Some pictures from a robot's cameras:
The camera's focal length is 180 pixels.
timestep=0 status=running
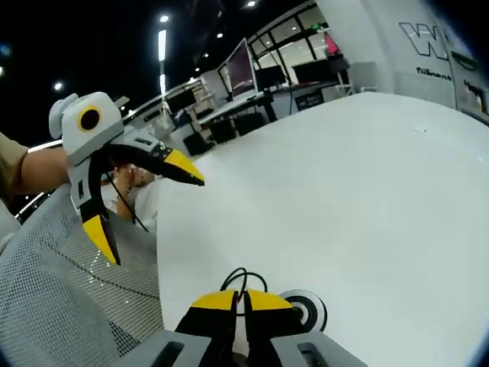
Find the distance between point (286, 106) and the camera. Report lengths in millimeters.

1814 mm

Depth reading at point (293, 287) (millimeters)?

128 mm

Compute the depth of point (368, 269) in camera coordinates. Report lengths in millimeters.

111 mm

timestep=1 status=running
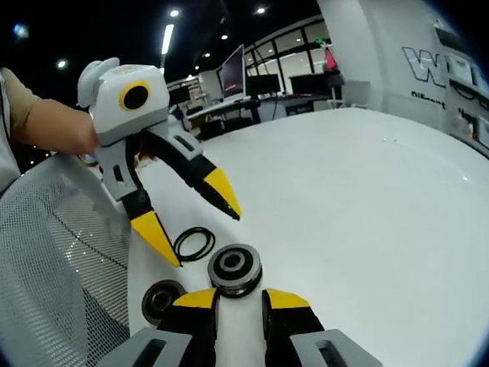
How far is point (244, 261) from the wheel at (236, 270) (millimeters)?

9 mm

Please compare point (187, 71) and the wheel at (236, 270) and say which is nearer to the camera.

the wheel at (236, 270)

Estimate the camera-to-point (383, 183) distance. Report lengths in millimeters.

203 mm

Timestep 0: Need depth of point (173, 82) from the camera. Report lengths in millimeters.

3900 mm

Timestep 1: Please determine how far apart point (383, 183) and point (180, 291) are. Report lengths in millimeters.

279 mm

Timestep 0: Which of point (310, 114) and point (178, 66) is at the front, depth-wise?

point (310, 114)

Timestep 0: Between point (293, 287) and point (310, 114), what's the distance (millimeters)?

580 mm

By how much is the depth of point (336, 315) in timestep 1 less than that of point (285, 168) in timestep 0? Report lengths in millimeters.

218 mm

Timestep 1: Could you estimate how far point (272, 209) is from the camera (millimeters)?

205 mm

